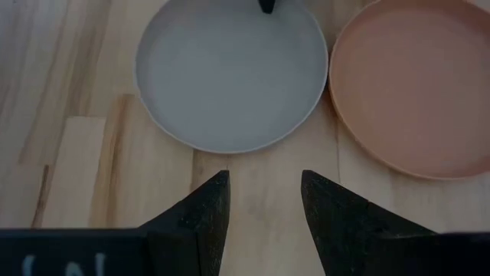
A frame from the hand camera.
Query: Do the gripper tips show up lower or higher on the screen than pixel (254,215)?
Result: higher
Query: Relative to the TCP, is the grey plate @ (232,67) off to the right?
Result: nope
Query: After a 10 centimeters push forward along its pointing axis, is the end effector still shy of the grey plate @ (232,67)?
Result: yep
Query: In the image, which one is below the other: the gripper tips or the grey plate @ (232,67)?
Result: the gripper tips
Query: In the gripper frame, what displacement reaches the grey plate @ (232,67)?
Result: left: 2.6 centimeters, up: 3.9 centimeters and forward: 16.7 centimeters
